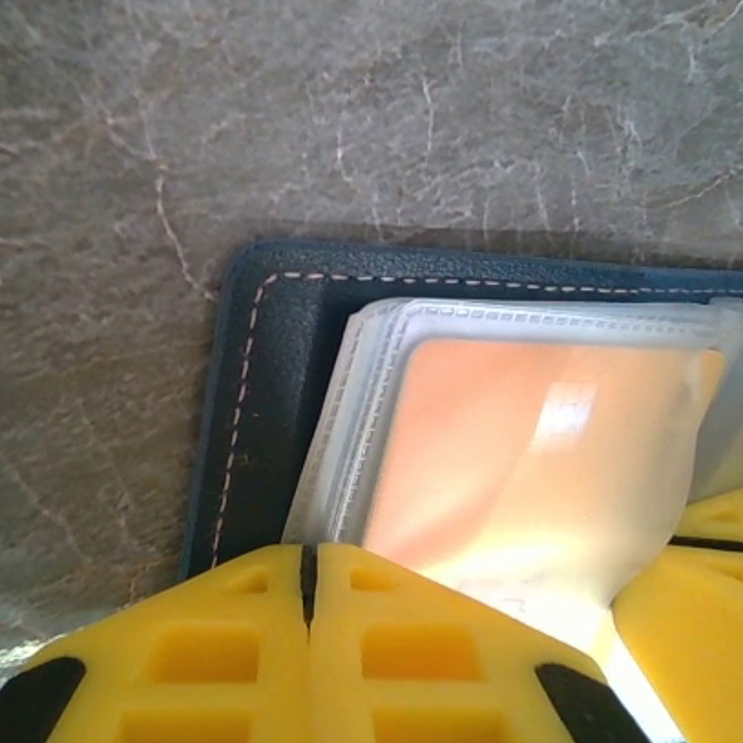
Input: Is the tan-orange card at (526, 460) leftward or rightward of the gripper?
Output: right
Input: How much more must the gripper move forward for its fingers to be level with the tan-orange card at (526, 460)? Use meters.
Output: 0.011
